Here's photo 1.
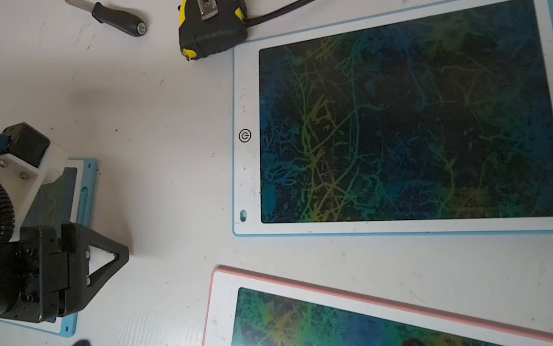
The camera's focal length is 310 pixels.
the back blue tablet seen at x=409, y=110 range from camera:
28.3 centimeters
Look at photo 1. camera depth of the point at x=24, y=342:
31.1 centimeters
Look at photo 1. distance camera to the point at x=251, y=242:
28.8 centimeters
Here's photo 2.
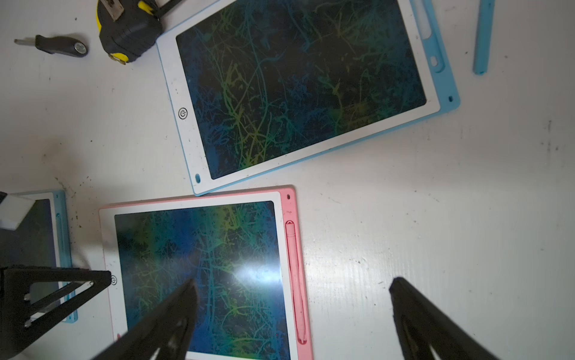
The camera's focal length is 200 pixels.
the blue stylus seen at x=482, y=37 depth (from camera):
16.8 centimeters
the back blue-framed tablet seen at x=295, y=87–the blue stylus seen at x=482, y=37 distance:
16.1 centimeters
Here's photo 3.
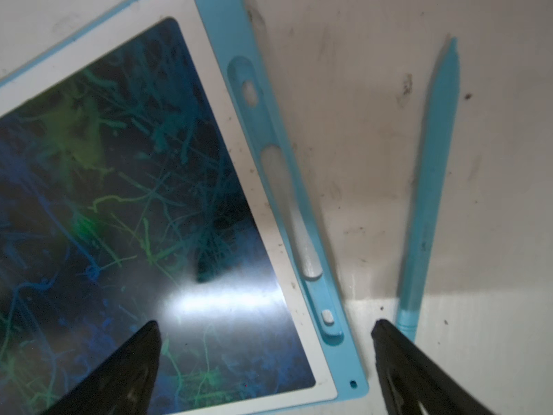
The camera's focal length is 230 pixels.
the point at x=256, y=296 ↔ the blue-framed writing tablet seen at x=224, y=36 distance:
10.2 centimeters
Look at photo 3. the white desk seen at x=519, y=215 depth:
9.8 centimeters
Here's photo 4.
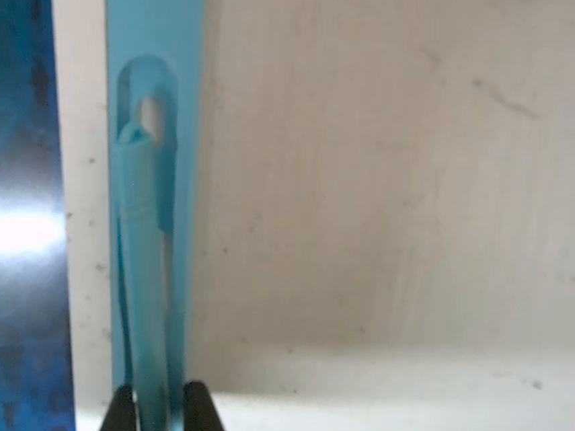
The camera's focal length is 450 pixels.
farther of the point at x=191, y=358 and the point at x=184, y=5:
the point at x=191, y=358
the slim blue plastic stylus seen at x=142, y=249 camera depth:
8.1 centimeters
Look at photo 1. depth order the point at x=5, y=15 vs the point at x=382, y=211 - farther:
the point at x=5, y=15
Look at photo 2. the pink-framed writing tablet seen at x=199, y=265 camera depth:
23.9 centimeters
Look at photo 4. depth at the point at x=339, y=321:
10.4 centimeters
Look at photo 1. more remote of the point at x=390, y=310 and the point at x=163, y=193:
the point at x=163, y=193
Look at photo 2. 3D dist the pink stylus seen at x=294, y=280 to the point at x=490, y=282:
17.2 centimeters
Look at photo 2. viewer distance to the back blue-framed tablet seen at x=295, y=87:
20.6 centimeters
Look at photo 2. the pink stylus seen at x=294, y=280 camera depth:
21.2 centimeters
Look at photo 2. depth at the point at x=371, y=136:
19.1 centimeters
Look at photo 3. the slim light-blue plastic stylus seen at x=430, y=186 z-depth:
9.6 centimeters
